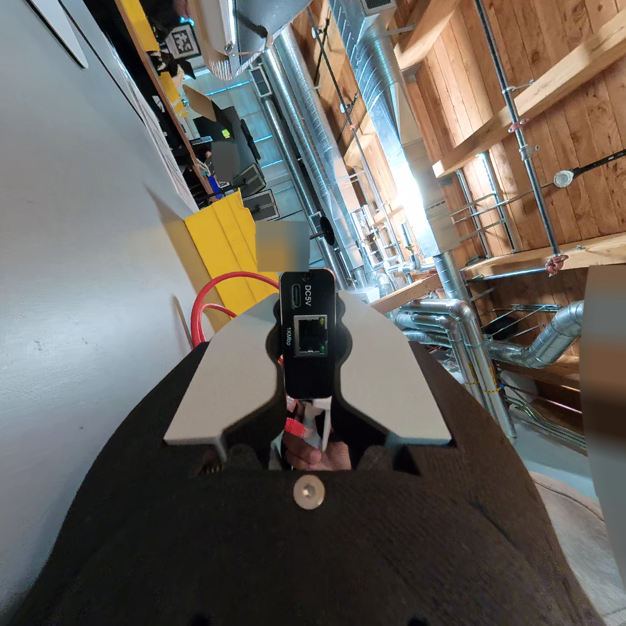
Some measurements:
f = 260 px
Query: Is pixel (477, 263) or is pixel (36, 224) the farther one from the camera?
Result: pixel (477, 263)
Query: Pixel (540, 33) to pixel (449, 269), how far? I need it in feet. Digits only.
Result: 6.1
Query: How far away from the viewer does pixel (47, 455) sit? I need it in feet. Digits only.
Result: 0.2
